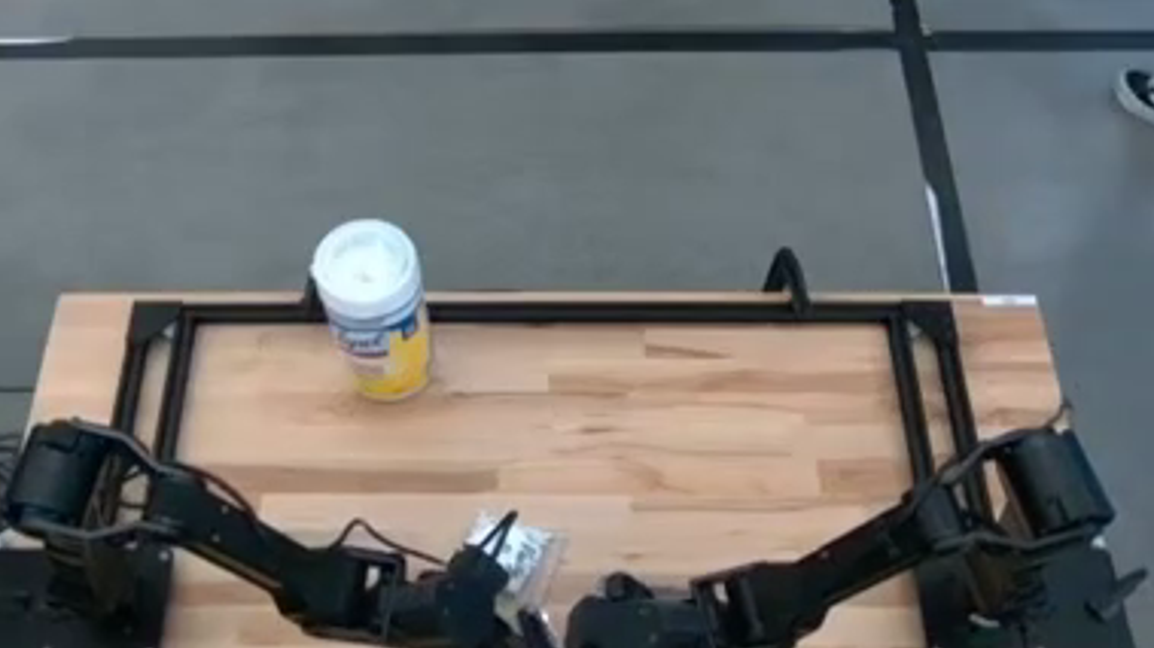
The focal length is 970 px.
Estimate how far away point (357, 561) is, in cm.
85.4
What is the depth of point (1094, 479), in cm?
66.9
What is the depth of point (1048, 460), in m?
0.674
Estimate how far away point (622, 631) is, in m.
0.819
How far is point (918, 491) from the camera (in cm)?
69.8
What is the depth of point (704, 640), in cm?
82.3
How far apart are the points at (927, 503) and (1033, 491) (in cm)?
7.1
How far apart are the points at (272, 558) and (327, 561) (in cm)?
6.1
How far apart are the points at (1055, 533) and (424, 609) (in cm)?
48.6
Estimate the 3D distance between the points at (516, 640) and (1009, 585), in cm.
44.9
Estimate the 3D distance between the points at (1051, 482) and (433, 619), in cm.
48.4
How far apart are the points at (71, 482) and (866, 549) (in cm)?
58.1
